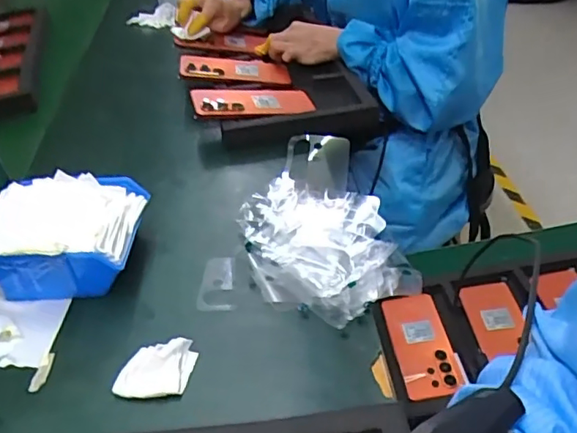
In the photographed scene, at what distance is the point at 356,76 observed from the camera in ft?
2.654

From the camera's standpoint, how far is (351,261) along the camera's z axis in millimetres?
545

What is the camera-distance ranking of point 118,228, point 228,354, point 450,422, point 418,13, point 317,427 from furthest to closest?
point 418,13 > point 118,228 > point 228,354 > point 317,427 > point 450,422

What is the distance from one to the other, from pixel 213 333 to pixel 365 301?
0.142 m

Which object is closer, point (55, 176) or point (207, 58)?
point (55, 176)

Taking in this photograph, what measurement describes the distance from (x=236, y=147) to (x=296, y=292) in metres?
0.284

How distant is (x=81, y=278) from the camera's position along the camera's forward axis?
1.699ft

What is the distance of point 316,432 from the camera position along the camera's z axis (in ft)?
1.257

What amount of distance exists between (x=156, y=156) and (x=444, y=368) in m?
0.456

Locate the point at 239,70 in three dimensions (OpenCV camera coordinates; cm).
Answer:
(-7.1, -21.4, 81.7)

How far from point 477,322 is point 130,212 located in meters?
0.480

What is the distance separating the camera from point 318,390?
0.448 meters

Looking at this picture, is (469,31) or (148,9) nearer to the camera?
(469,31)

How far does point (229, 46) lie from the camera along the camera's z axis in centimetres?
88.3

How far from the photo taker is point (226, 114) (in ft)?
2.358

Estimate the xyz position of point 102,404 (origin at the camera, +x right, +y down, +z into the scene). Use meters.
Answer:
(-0.147, 0.150, 0.450)

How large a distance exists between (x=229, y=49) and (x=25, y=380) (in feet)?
1.906

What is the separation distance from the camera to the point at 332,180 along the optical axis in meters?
0.701

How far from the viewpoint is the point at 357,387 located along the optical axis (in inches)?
17.56

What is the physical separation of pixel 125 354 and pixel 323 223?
0.234 m

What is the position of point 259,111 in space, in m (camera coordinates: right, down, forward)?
(-0.037, -0.139, 0.731)

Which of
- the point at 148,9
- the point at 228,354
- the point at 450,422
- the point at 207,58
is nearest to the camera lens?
the point at 450,422

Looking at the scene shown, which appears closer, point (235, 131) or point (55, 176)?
point (55, 176)
